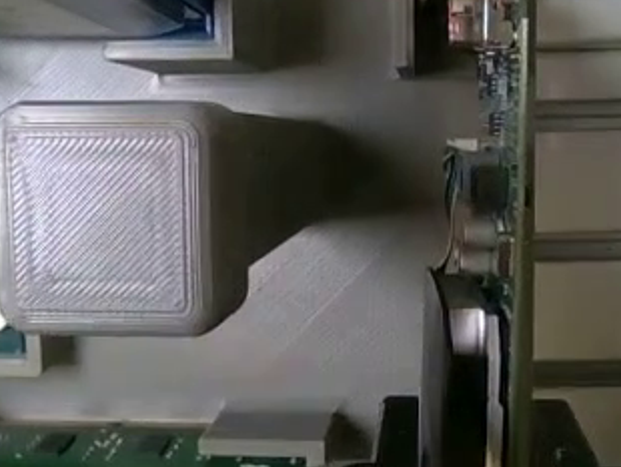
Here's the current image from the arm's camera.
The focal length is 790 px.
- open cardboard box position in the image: Not in frame.
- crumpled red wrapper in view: No.
- farther item, the surface at (117, 433) vs the surface at (167, 267): The surface at (117, 433).
- camera range to the gray holder at (325, 315): 0.240m.
